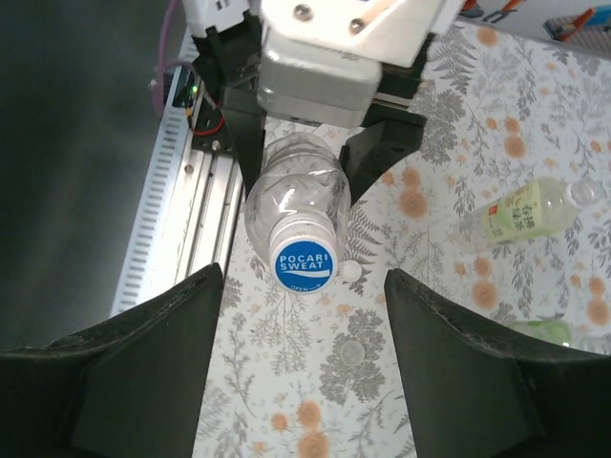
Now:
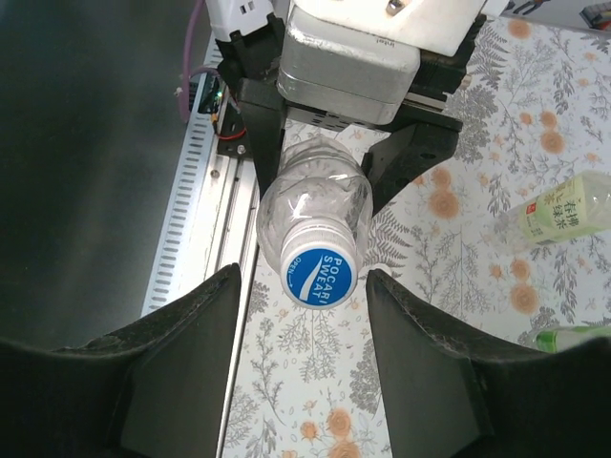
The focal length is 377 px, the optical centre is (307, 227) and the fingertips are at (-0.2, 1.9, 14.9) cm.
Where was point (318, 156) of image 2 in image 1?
[298, 153]
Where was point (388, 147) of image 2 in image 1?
[361, 141]
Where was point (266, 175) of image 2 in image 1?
[251, 173]
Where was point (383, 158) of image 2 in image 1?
[358, 152]
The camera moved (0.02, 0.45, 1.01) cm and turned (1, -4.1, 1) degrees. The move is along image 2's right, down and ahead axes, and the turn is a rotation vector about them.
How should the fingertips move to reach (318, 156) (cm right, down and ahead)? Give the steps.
Same point in image 1: (298, 153)
Lens distortion: small
Corrected for the turn = (298, 153) rotated by (-1, 4.1, -1) degrees = (324, 160)
Shift in x = 324 − 318 = 6 px, too small to triangulate
Depth ≈ 20.3 cm
Right of the camera = (x − centre x) × depth ÷ focal length = (318 − 307) × 20.3 ÷ 377 = 0.6 cm
Down from the camera = (y − centre y) × depth ÷ focal length = (156 − 227) × 20.3 ÷ 377 = -3.8 cm
Offset = (right, down, depth) − fingertips = (0.6, -3.8, 20.3) − (-0.2, 1.9, 14.9) = (0.8, -5.7, 5.4) cm
Would closing now pinch that exact spot? no
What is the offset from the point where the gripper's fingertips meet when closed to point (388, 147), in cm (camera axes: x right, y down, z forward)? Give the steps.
Same point in image 1: (361, 141)
Lens distortion: small
Corrected for the turn = (361, 141) rotated by (-1, 4.1, -1) degrees = (387, 146)
Shift in x = 387 − 388 = -1 px, too small to triangulate
Depth ≈ 20.9 cm
Right of the camera = (x − centre x) × depth ÷ focal length = (388 − 307) × 20.9 ÷ 377 = 4.5 cm
Down from the camera = (y − centre y) × depth ÷ focal length = (147 − 227) × 20.9 ÷ 377 = -4.4 cm
Offset = (right, down, depth) − fingertips = (4.5, -4.4, 20.9) − (-0.2, 1.9, 14.9) = (4.7, -6.3, 6.0) cm
Would closing now pinch that exact spot? no
